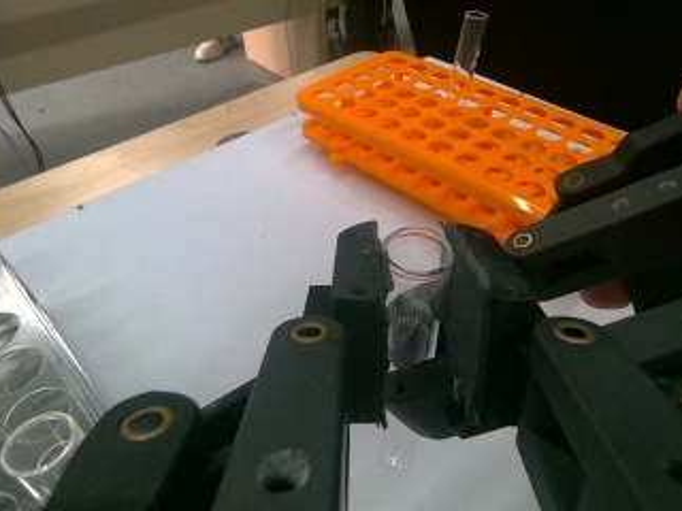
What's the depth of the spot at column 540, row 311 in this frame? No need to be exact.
Around 8cm.
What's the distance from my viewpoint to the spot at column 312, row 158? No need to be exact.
Estimated at 39cm.
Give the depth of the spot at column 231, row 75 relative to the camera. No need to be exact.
215cm from the camera.
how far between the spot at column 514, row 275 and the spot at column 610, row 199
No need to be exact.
That's roughly 4cm.
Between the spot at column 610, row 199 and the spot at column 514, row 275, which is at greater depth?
The spot at column 610, row 199 is farther.
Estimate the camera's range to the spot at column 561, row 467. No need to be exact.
About 7cm.
